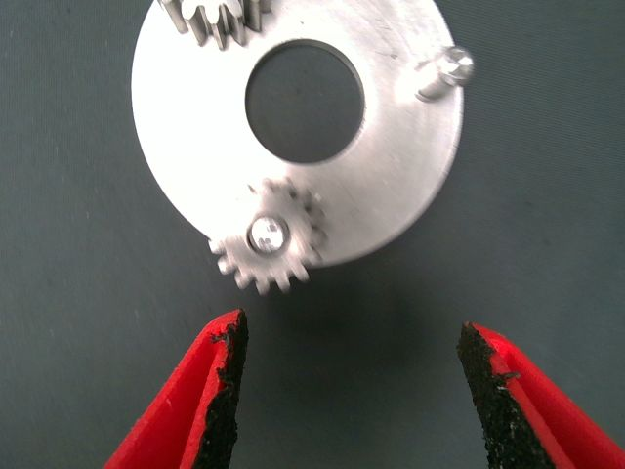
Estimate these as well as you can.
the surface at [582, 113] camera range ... 18 cm
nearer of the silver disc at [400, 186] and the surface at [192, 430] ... The surface at [192, 430]
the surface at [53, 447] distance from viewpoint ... 17 cm
